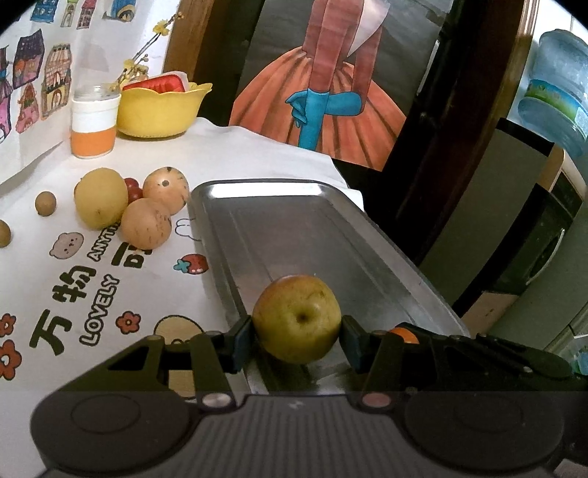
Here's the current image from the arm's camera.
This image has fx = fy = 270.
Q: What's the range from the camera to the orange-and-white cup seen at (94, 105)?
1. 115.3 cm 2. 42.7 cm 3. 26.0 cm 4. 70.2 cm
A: 3
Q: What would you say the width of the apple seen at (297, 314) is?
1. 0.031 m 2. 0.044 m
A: 2
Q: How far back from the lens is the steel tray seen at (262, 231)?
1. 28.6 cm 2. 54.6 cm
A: 1
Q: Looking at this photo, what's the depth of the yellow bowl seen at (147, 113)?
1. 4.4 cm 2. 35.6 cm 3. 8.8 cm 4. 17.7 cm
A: 2
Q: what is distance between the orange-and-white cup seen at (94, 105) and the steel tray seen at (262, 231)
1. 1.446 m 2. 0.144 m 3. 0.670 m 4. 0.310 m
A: 4
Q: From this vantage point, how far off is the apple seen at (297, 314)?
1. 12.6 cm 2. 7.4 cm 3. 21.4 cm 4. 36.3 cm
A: 1
